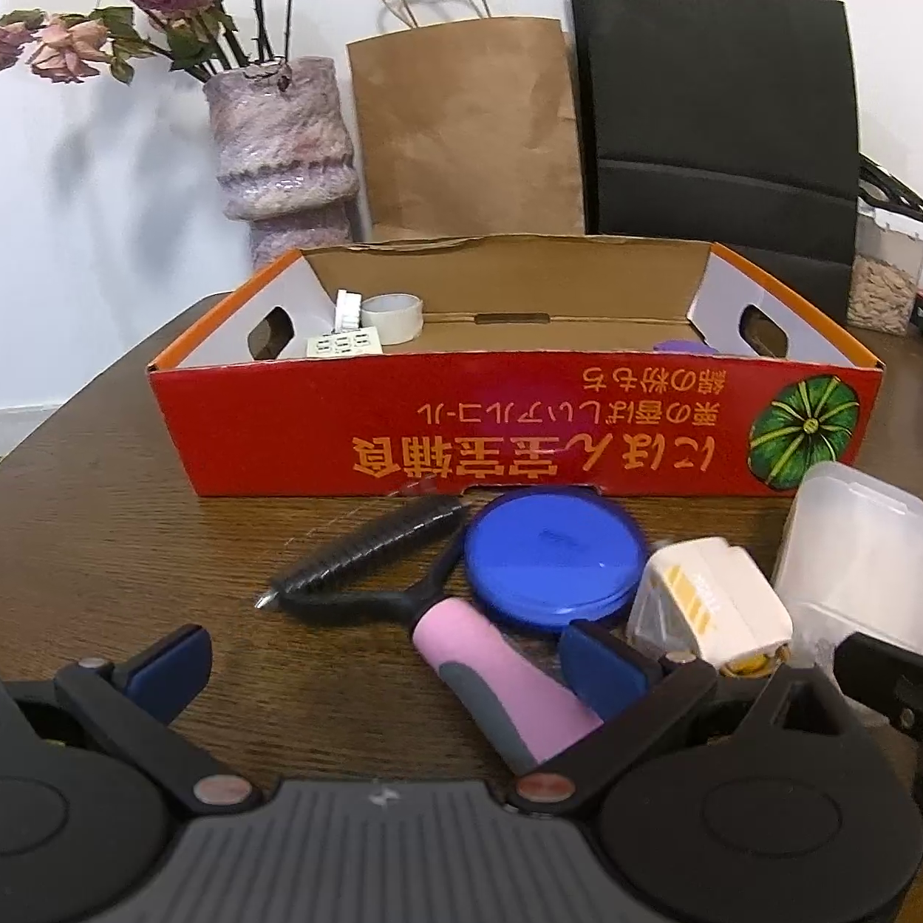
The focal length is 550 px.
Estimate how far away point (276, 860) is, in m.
0.05
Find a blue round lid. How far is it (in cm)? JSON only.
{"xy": [551, 559], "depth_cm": 17.9}
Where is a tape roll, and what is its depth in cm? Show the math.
Pixel: (395, 315)
Opposite edges: (360, 320), (422, 317)
Size in pixels = √((422 - 360)² + (320 - 317)²) = 62 px
Actual size ≈ 4.5 cm
Depth = focal length · actual size / size in pixels = 550 · 4.5 / 62 = 39.9 cm
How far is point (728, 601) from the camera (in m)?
0.12
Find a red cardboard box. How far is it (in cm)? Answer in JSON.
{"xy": [530, 375], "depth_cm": 19.5}
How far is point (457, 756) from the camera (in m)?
0.15
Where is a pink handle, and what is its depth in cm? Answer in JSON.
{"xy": [530, 718], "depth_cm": 12.5}
